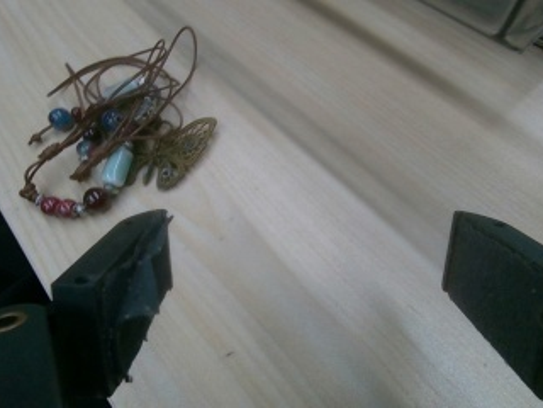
| point <185, 369> camera distance | 0.12 meters |
| shallower of point <206, 371> and point <124, 89> | point <206, 371> |
| distance from camera to point <347, 63> | 0.18 meters |
| measured depth of point <160, 335> | 0.13 meters |
| point <21, 67> depth estimate | 0.19 meters |
